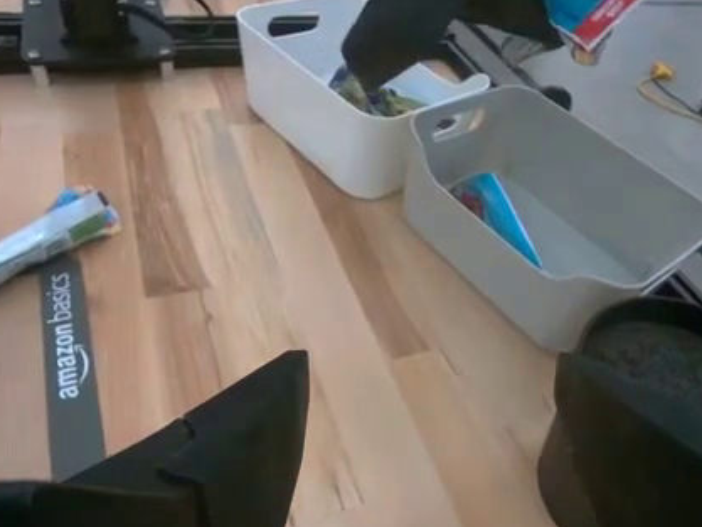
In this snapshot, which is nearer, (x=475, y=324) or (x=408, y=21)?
(x=408, y=21)

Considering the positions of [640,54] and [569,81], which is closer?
[569,81]

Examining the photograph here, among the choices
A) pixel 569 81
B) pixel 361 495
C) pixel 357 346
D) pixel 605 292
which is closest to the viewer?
pixel 361 495

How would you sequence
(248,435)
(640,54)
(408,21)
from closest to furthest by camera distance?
(248,435)
(408,21)
(640,54)

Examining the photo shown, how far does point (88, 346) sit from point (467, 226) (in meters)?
0.25

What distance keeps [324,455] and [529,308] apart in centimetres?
16.1

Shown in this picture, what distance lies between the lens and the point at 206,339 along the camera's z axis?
1.102 feet

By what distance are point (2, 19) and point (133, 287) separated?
14.13 inches

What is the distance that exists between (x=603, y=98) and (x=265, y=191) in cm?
270.8

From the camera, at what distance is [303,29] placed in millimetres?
532

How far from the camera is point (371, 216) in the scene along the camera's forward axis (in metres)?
0.43

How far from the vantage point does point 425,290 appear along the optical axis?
1.267ft

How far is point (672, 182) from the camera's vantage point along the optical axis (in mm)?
375

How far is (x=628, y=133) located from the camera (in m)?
2.46

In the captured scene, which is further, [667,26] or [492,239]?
[667,26]

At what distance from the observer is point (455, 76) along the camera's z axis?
62.0cm

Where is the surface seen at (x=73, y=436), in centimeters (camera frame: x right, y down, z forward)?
(-14.1, 8.9, 28.4)

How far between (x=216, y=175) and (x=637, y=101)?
282.7 cm

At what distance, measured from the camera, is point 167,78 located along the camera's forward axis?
0.54 meters

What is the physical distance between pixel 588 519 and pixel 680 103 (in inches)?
121.84

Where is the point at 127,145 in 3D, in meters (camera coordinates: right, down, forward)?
(-0.182, -0.096, 0.458)

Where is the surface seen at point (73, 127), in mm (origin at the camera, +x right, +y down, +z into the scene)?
(-229, -112, 467)

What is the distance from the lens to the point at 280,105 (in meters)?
0.47
